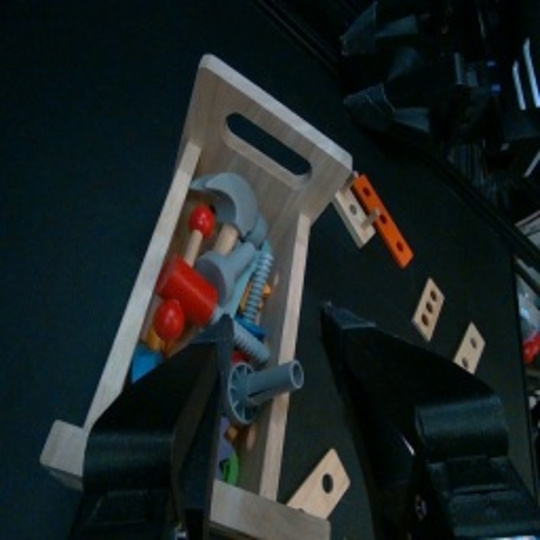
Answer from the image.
### Would the surface at (148, 444) be farther from the viewpoint than the orange strip at (376, 205)? Yes or no?
No.

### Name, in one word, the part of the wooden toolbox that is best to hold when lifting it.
Handle

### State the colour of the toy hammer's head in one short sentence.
The toy hammer's head is red.

### Which one is less deep in the scene, the surface at (292, 498) or the surface at (384, 281)?
The surface at (292, 498).

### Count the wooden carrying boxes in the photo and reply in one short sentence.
There is one wooden carrying box.

